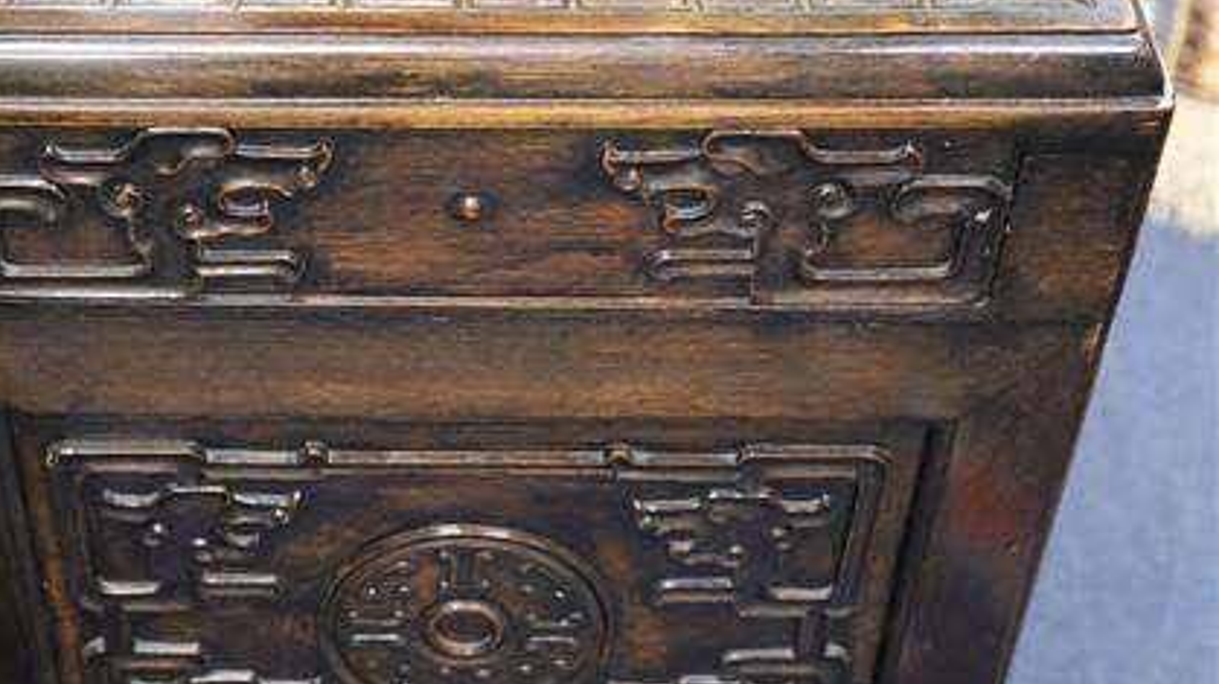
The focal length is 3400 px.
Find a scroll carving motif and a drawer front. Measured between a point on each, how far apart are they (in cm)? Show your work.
Scroll carving motif: pixel (813, 219), depth ≈ 107.8 cm
Drawer front: pixel (475, 213), depth ≈ 107.4 cm
Difference across the image ≈ 10.7 cm
Depth difference = 107.8 - 107.4 = 0.4 cm
Distance = sqrt(difference across the image^2 + depth difference^2) = sqrt(10.7^2 + 0.4^2) = 10.7 cm
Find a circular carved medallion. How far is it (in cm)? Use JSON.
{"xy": [466, 624], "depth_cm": 122.5}
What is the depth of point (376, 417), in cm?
114.6
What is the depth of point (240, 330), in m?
1.115
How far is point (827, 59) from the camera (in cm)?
104.7
